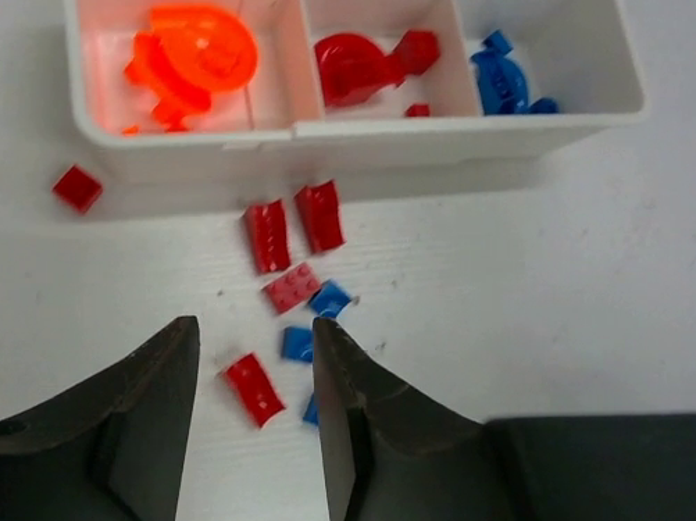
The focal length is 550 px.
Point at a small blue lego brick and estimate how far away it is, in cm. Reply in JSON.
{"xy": [331, 299], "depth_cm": 27.1}
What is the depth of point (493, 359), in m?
0.30
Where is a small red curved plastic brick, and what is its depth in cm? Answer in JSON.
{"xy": [247, 378], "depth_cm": 24.6}
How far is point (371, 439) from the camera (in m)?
0.07
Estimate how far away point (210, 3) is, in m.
0.27
